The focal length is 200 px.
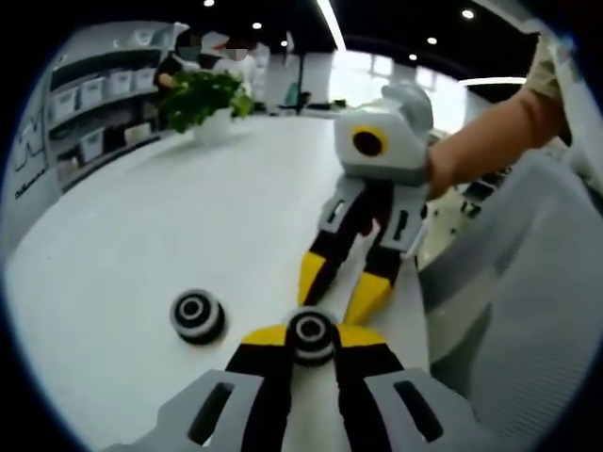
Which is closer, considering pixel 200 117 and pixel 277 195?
pixel 277 195

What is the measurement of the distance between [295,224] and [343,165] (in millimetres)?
106

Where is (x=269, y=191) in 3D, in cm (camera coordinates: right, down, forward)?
(-6.2, -6.4, 31.6)

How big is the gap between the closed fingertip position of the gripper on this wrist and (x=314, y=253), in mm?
61

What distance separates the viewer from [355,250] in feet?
0.71

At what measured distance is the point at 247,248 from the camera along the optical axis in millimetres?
208

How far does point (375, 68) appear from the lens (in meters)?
3.37

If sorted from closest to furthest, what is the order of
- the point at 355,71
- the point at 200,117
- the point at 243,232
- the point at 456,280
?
the point at 456,280
the point at 243,232
the point at 200,117
the point at 355,71

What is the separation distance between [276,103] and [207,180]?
4.88 metres

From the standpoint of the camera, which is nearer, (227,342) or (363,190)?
(227,342)

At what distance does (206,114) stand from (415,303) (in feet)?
2.33

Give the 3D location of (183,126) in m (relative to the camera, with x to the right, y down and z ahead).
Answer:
(-0.434, -0.362, 0.524)

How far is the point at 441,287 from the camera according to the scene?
0.17 m

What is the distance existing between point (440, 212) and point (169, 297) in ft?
7.79

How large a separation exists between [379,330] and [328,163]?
399 mm

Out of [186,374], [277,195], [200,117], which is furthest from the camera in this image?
[200,117]

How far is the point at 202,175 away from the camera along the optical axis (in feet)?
1.21

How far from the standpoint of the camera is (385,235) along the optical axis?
13.7 centimetres

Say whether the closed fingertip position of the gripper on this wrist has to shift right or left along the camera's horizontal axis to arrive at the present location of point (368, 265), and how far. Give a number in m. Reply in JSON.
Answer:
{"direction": "right", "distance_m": 0.038}

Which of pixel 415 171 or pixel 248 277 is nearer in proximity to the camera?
pixel 415 171

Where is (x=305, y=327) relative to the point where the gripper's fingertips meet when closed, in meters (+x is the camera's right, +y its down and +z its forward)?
(-0.005, 0.006, 0.007)

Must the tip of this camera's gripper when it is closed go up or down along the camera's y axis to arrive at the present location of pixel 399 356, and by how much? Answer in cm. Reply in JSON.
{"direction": "down", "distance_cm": 3.8}

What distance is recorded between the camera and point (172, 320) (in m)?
0.11

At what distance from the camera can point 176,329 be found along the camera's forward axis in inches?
4.26

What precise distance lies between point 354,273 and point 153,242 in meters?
0.24

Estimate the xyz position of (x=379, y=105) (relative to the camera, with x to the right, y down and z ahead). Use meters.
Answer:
(0.051, -0.090, 0.117)

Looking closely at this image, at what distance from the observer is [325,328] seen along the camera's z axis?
0.393ft
